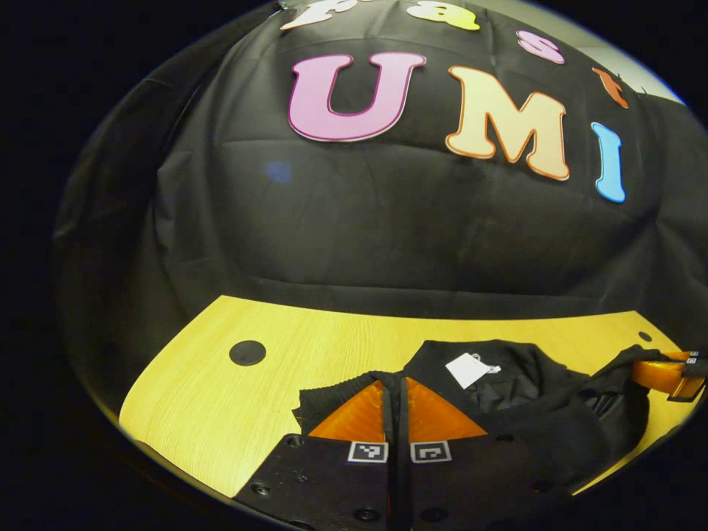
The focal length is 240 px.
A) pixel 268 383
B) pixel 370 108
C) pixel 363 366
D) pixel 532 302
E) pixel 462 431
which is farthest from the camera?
pixel 532 302

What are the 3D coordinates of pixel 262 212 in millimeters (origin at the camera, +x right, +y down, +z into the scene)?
(-203, -128, 474)

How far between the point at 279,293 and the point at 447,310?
1.281ft

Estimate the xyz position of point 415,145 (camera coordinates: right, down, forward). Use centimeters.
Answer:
(11.1, -27.2, 39.6)

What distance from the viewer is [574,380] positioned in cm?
14.8

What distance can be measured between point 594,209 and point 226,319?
87.3cm

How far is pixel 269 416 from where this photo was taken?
172 mm

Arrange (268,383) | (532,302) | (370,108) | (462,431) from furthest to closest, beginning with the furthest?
(532,302)
(370,108)
(268,383)
(462,431)

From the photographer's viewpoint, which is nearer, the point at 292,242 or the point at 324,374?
the point at 324,374

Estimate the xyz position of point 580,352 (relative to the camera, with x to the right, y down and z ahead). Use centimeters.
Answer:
(37.2, 17.2, 22.5)

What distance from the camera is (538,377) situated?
0.610 ft

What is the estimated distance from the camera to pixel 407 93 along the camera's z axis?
1.156 feet

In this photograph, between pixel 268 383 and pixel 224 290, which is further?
pixel 224 290

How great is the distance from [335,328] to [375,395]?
209mm

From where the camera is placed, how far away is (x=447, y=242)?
45.3 centimetres

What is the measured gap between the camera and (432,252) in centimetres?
46.3

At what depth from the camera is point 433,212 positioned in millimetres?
437

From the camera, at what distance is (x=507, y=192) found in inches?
15.63

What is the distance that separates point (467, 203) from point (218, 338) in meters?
0.52

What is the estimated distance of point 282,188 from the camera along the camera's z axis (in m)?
0.46

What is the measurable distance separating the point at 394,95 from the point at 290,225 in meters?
0.38

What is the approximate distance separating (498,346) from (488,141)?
0.45 meters

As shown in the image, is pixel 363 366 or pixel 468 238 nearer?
pixel 363 366
